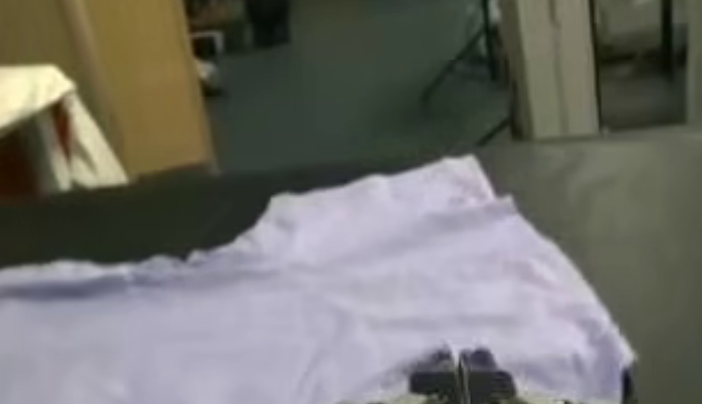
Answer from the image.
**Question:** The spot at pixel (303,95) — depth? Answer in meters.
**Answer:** 3.821 meters

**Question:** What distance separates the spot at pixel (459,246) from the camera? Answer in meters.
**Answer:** 0.439 meters

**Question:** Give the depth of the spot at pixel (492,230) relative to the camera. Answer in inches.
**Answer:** 17.7 inches

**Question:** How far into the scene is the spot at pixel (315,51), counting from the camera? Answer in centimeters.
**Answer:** 469.7 centimeters

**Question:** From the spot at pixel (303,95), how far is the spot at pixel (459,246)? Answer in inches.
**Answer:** 135.4 inches

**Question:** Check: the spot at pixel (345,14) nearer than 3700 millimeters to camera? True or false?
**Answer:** false

